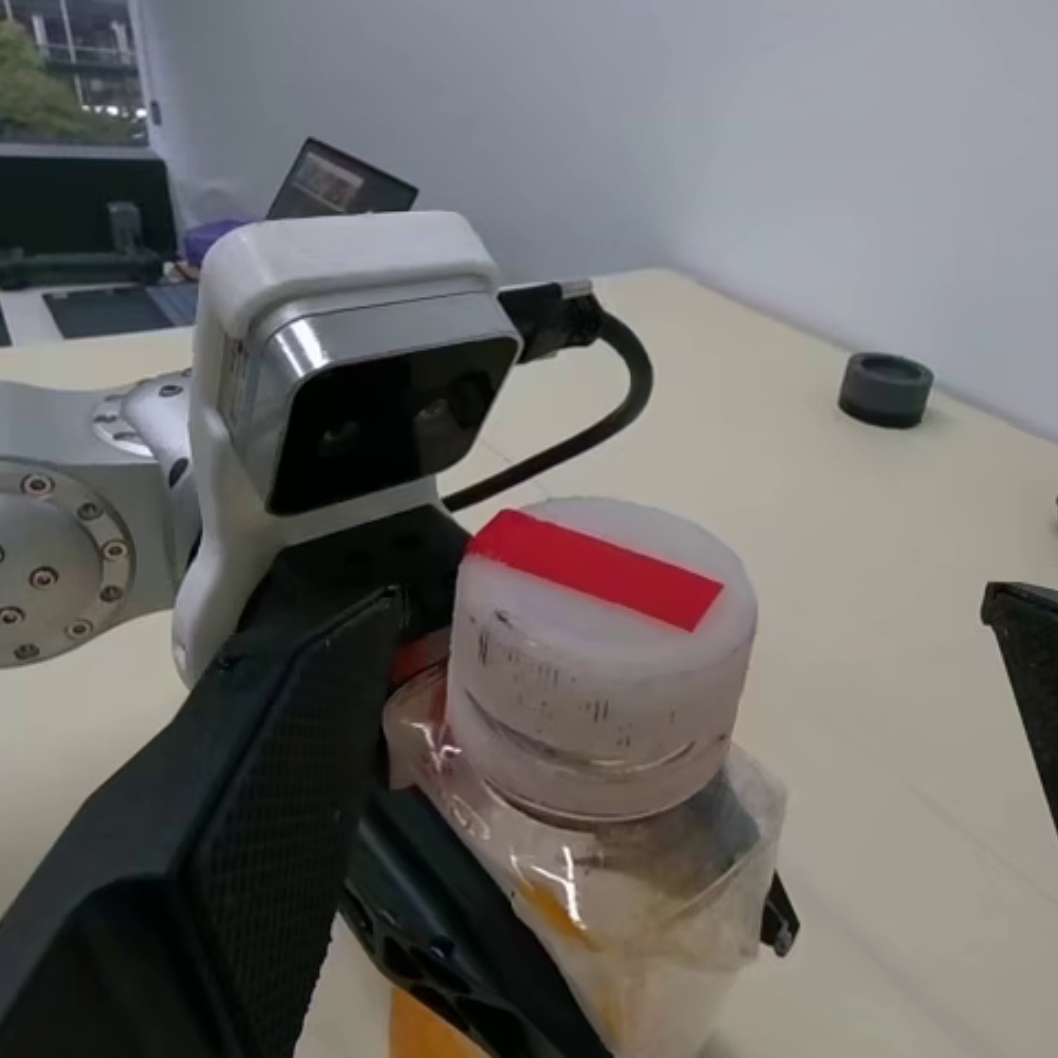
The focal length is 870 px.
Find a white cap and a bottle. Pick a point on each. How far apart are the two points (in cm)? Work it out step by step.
White cap: pixel (589, 706), depth: about 10.8 cm
Bottle: pixel (569, 748), depth: about 11.1 cm
Gap across the image: about 0.7 cm
Depth gap = 11.1 - 10.8 = 0.3 cm
Straight-line distance = sqrt(gap across the image^2 + depth gap^2) = sqrt(0.7^2 + 0.3^2) = 0.8 cm
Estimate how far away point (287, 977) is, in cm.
6.9
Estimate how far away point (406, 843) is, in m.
0.129
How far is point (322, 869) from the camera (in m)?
0.076
